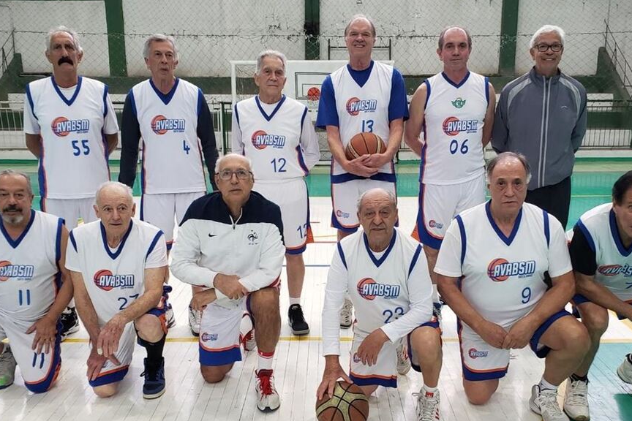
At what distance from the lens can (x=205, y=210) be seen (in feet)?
10.5

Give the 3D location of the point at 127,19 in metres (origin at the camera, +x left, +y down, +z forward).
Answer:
(5.05, -5.14, 14.49)

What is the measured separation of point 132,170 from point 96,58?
40.0ft

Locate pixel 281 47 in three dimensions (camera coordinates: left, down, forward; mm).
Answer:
(912, -4380, 14414)

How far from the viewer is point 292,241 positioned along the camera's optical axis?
3987mm

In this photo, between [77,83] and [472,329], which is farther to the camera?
[77,83]

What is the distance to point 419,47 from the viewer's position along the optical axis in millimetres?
14235

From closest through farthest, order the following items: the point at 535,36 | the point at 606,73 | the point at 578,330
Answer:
the point at 578,330 < the point at 535,36 < the point at 606,73

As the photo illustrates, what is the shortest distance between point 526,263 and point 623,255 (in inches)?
21.9

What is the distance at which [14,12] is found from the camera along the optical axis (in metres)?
14.5

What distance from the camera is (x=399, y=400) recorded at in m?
3.11

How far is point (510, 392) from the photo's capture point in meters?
3.16

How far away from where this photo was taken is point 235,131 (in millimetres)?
4005

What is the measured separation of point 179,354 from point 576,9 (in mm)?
14373

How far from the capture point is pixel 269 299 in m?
3.11

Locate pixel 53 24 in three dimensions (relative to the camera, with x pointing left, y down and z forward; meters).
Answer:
(6.99, -4.97, 14.45)

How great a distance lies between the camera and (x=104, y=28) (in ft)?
47.7

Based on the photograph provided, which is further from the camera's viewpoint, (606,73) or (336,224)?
(606,73)

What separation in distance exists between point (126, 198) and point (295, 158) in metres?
1.30

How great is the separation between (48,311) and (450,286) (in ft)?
7.69

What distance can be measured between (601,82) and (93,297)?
14504mm

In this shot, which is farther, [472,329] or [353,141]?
[353,141]

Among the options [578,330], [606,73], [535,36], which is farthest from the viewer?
[606,73]
